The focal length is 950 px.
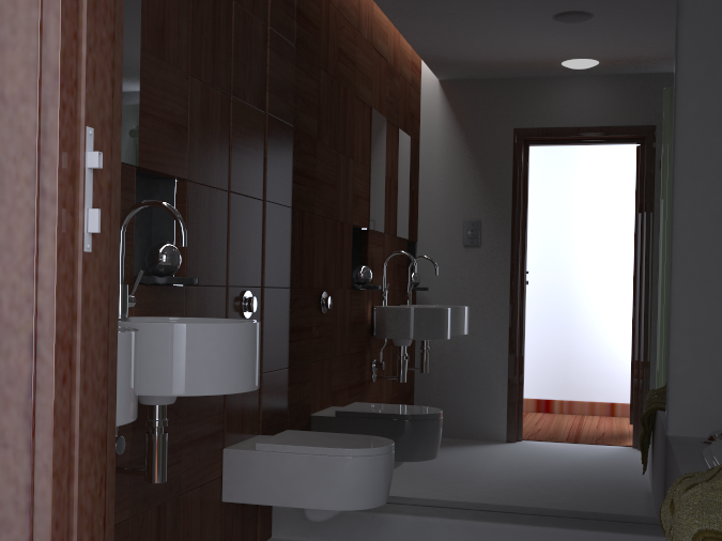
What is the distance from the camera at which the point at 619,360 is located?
3.43 m

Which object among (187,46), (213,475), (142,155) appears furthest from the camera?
(213,475)

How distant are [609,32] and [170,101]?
1.66m

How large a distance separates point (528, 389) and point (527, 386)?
0.01 meters

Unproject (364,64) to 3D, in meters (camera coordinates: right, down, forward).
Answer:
(0.01, -0.80, 3.71)

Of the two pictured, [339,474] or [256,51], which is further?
[256,51]

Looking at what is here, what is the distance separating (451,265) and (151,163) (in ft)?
4.44

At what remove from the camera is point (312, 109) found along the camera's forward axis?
3758 millimetres

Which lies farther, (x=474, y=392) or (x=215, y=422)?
(x=474, y=392)

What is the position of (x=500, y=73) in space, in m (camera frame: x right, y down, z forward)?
(0.52, -0.74, 3.57)

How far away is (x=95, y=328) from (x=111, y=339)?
99 millimetres

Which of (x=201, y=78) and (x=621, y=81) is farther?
(x=621, y=81)

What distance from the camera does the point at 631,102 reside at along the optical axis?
3.44m

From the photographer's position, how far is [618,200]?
136 inches

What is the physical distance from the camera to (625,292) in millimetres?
3430

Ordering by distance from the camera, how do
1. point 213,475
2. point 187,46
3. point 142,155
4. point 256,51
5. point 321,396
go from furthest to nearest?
point 321,396 → point 256,51 → point 213,475 → point 187,46 → point 142,155

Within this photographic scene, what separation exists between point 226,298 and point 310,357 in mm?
667

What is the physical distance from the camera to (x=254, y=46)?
3373 mm

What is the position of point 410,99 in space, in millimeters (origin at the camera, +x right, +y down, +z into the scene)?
(189, -653, 3658)

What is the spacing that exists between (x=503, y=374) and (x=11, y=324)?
8.86 ft

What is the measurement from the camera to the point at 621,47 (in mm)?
3457

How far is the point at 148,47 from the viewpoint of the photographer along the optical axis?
2635 mm

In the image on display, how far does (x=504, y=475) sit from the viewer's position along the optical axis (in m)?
3.53
